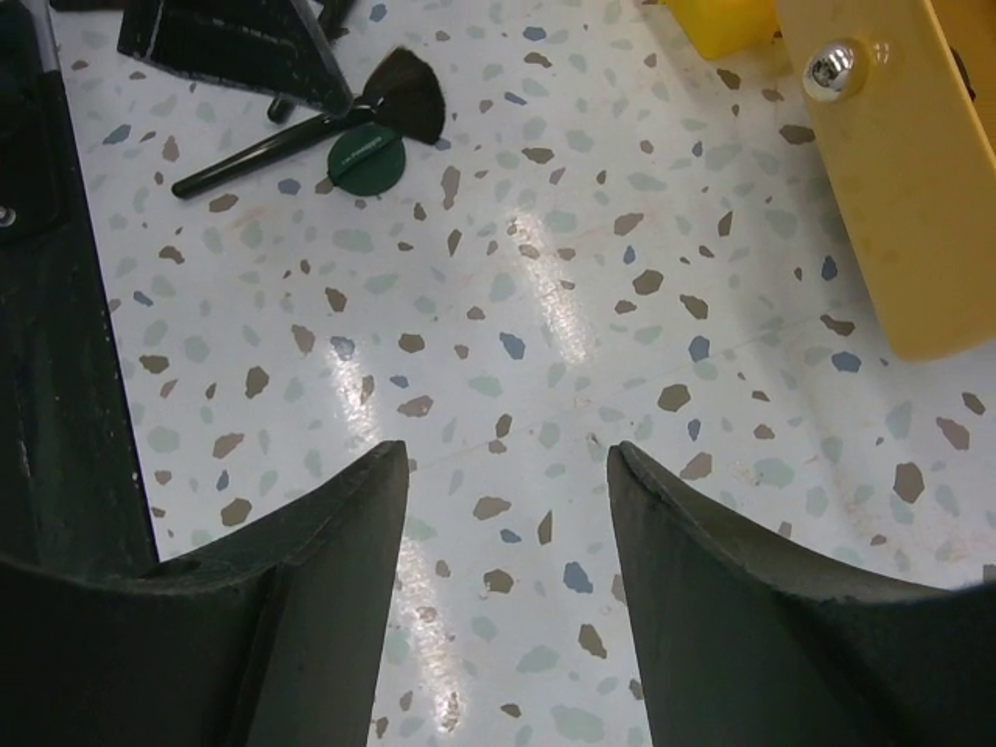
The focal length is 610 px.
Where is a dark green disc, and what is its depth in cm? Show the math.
Pixel: (368, 154)
Endpoints: (329, 160), (405, 160)
Apparent size = 405 - 329 = 76 px
Real size ≈ 4.9 cm
Distance from the camera = focal length · real size / apparent size = 610 · 4.9 / 76 = 39.3 cm
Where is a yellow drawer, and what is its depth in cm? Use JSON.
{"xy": [904, 139], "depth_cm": 21.3}
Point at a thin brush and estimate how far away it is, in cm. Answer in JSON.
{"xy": [402, 100], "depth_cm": 39.9}
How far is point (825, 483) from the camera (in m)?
0.33
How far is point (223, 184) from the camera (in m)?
0.41
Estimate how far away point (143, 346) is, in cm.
38.2
